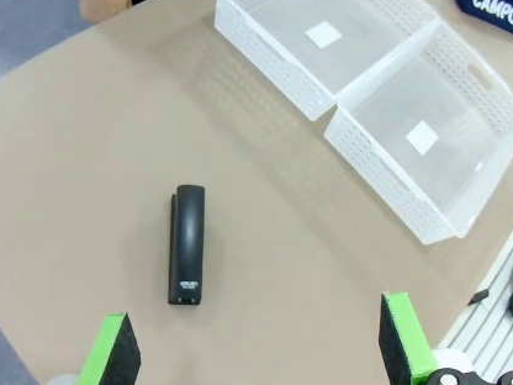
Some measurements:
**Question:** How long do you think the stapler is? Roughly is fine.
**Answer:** I make the stapler about 5 inches.

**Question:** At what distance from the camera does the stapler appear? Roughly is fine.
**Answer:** It's about 17 inches away.

